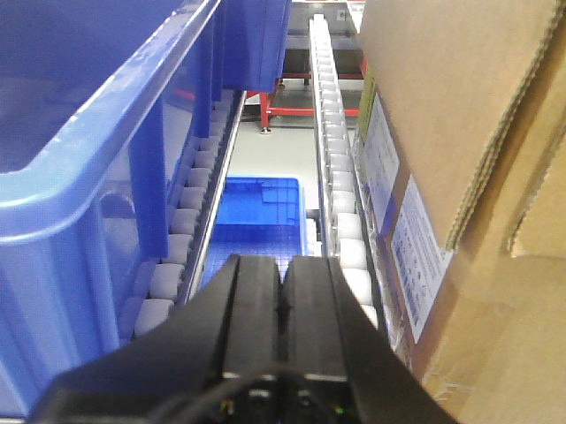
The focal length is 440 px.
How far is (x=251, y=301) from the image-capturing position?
9.5 cm

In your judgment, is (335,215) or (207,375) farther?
(335,215)

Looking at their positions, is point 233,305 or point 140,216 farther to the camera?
point 140,216

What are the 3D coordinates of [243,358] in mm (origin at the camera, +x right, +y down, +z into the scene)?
(-5, 30, 78)

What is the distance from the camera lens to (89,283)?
0.602 ft

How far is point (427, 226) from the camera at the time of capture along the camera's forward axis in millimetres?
221

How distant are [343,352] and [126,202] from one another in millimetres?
206

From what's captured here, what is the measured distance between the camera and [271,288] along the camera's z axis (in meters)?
0.101

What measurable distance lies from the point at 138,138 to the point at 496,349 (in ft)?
0.716

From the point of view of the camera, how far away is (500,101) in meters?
0.150

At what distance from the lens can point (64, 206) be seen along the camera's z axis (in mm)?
128

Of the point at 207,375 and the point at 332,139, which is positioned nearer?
the point at 207,375

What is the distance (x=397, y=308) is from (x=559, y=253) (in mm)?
140

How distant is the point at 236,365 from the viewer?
0.076 m

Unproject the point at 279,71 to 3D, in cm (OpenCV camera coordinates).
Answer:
(1.0, -17.3, 62.1)

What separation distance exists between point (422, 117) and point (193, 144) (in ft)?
0.932

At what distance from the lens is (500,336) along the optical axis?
18.9 cm
